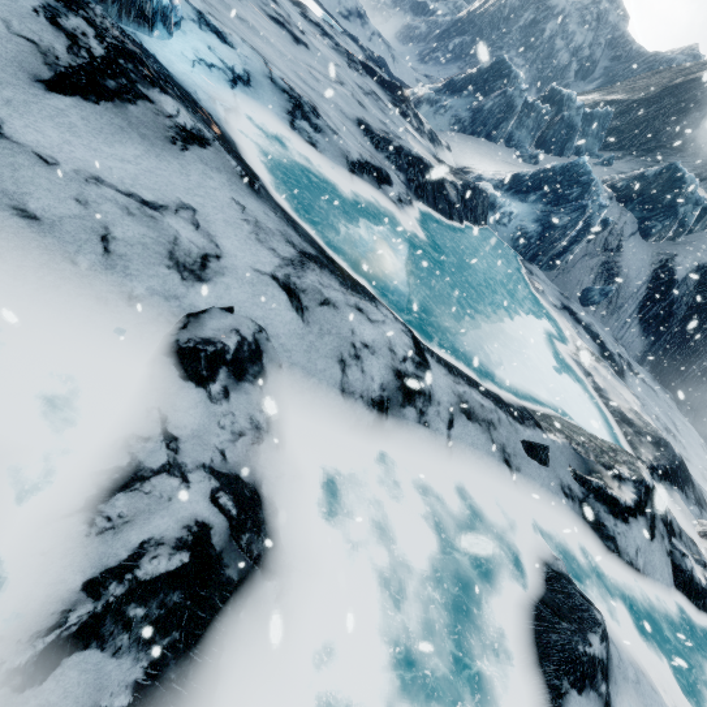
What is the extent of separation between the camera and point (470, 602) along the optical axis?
4.90 meters

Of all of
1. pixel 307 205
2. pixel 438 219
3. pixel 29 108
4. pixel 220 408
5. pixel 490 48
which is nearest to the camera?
pixel 220 408

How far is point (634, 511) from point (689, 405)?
26414 millimetres

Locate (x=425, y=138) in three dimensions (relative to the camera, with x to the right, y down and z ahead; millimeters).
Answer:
(4358, -13238, 25790)

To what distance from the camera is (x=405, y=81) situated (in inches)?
2053

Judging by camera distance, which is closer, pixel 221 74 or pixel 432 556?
pixel 432 556

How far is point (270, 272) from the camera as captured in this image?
5.15m

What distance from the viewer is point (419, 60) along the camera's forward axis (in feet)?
229

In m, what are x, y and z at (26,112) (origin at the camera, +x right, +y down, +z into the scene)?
(-3.20, -2.35, 3.92)

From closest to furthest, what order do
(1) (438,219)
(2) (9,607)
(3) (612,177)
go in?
1. (2) (9,607)
2. (1) (438,219)
3. (3) (612,177)

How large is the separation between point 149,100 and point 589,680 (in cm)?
857

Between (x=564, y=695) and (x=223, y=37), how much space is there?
1372 centimetres

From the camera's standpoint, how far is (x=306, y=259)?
5885 mm

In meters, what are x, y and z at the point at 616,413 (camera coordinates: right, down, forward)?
(9.22, 2.11, 15.07)

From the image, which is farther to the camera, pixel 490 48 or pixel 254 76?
pixel 490 48

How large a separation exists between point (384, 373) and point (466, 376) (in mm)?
2673

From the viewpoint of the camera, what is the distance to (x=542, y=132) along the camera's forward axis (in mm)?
39158

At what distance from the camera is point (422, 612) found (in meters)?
4.29

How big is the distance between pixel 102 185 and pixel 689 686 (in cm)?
1126

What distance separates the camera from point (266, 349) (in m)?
4.56

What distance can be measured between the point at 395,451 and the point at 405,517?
0.82m

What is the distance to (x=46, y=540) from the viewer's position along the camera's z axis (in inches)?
98.2

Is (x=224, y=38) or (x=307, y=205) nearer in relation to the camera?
(x=307, y=205)
